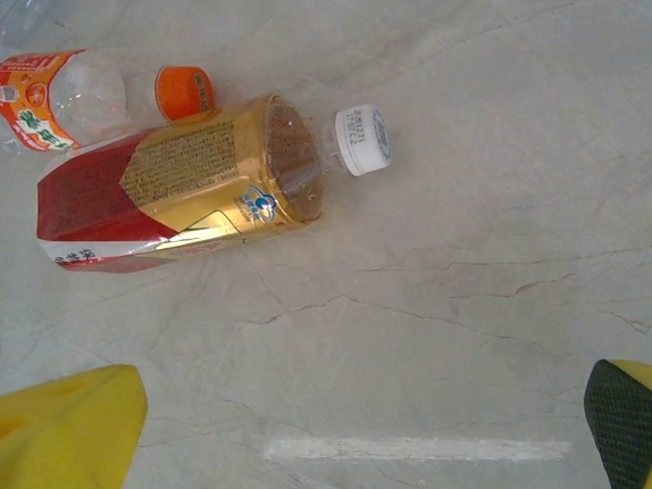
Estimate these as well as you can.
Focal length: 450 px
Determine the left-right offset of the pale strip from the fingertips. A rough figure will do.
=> Right: 3 cm
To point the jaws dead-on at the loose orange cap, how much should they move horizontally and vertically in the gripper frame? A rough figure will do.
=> Left: 10 cm, up: 3 cm
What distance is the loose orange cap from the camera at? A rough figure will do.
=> Approx. 24 cm
